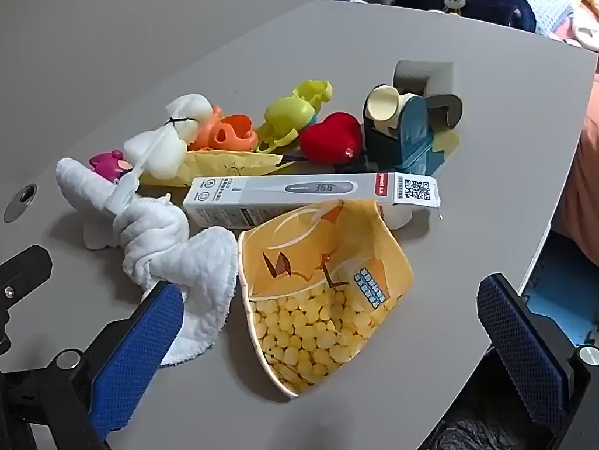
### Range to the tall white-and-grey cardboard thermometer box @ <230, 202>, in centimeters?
22.3 centimeters

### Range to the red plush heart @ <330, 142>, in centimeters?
25.7 centimeters

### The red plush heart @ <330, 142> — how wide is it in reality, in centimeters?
4.7 centimeters

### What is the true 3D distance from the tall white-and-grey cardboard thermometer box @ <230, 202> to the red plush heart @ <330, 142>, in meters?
0.084 meters

